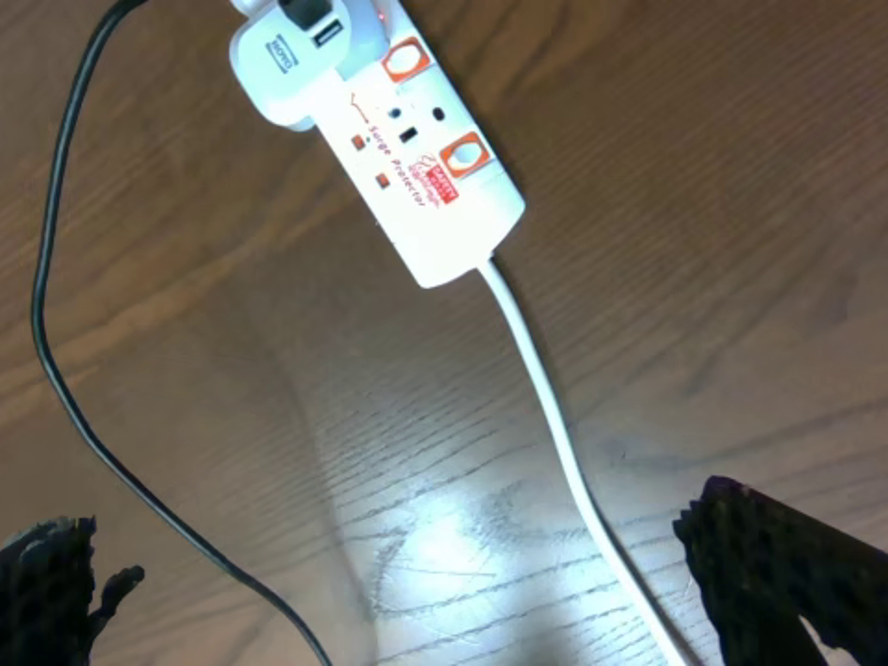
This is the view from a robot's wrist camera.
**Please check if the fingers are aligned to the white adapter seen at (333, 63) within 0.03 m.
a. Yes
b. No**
b

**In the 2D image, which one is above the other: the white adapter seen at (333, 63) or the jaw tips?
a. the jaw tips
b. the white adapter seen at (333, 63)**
b

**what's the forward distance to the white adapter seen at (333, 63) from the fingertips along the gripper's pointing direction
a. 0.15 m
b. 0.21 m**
b

